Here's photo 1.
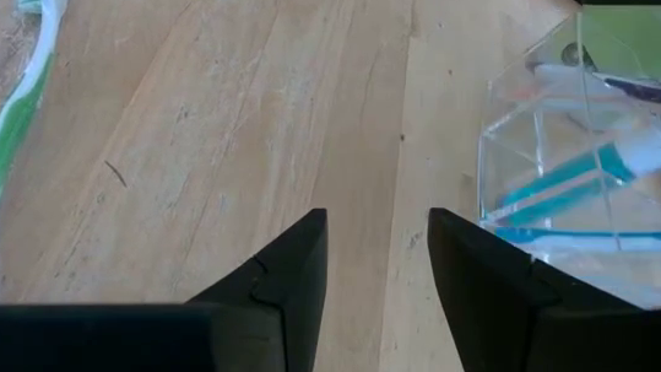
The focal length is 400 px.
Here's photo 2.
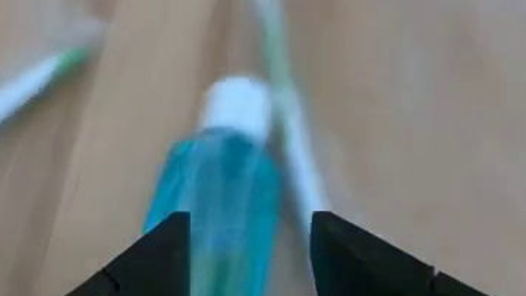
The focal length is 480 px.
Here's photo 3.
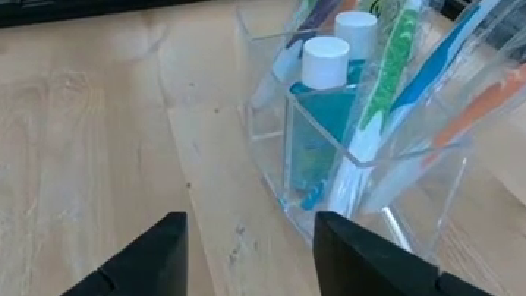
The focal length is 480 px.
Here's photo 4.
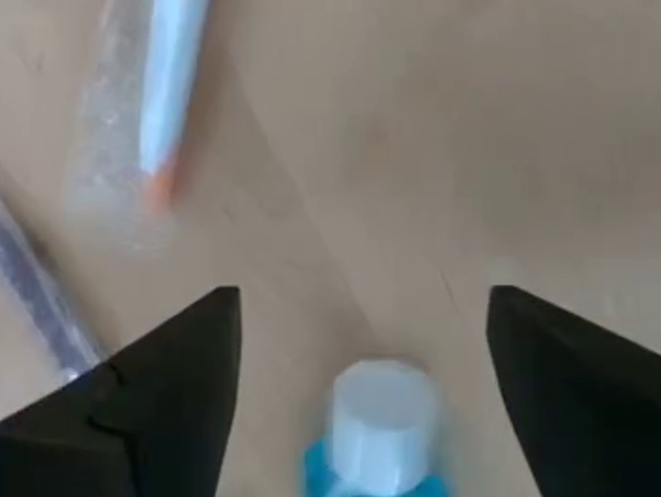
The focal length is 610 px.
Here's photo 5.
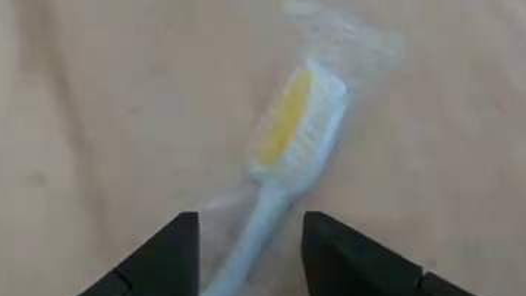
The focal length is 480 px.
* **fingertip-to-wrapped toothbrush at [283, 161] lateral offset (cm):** right 1.0
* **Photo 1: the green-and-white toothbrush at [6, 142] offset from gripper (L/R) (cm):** left 13.2
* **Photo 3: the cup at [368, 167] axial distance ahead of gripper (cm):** 11.2
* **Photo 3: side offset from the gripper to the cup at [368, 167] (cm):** right 6.7
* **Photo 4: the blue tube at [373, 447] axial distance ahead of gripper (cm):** 1.6
